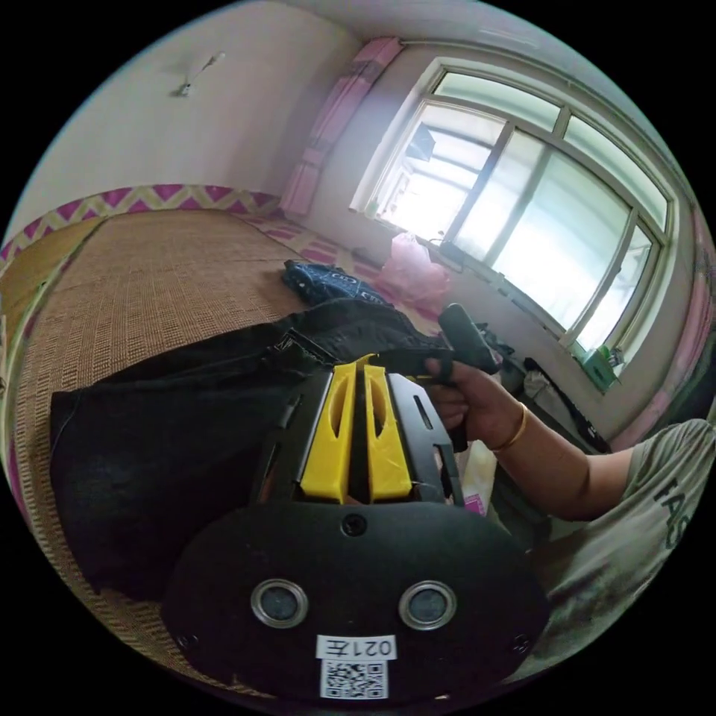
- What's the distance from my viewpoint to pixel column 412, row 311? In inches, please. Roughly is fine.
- Pixel column 412, row 311 sits about 36 inches away.
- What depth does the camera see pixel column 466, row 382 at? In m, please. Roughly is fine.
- Around 0.20 meters.
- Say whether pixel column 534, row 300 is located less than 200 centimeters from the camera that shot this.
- Yes
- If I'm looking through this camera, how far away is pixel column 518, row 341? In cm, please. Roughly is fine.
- 114 centimeters.
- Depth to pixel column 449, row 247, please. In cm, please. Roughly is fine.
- The camera is 117 centimeters from pixel column 449, row 247.
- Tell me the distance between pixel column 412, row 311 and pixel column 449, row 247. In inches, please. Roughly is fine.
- approx 26 inches
